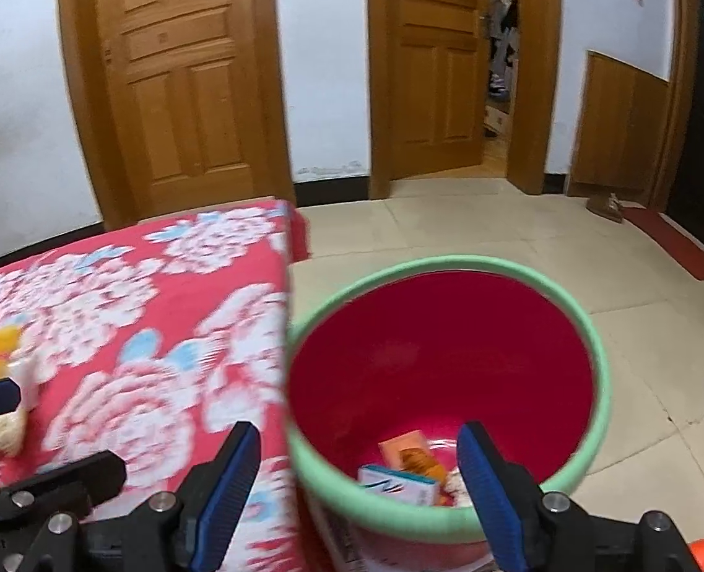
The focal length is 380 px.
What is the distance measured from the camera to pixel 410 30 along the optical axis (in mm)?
1581

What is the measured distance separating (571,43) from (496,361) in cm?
196.2

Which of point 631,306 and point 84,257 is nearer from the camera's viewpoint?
point 84,257

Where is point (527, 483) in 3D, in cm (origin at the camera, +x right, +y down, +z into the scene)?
(4.3, 4.7, 7.7)

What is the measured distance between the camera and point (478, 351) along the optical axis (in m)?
0.362

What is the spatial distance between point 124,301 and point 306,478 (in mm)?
228

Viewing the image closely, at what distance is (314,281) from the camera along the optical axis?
1.276 m

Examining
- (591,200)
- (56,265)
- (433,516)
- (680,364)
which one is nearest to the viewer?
(433,516)

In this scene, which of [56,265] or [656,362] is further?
[656,362]

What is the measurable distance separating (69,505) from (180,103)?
190.4cm

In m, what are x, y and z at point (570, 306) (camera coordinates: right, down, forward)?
(0.170, 0.011, 0.261)

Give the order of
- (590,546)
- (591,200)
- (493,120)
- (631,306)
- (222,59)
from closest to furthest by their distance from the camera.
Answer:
(590,546), (631,306), (222,59), (591,200), (493,120)

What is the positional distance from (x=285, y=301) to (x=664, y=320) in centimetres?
140.9

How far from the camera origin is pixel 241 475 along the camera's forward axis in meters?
0.092

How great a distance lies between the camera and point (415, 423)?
1.399ft

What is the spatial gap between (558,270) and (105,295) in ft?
4.663

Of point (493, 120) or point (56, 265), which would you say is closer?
point (56, 265)

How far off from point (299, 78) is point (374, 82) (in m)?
0.318

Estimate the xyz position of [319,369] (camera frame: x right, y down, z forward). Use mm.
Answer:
(-29, 73, 327)

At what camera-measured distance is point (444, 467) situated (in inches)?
15.53

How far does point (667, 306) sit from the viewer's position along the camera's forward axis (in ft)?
3.622

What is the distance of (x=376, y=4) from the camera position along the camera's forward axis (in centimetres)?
127.4

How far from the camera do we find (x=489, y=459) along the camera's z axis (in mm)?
89
